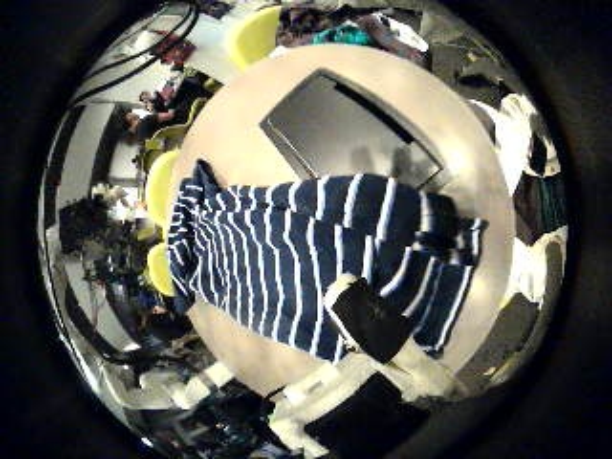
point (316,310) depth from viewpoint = 6 inches
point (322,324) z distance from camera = 6 inches
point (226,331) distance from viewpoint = 11 inches
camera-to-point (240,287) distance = 8 inches
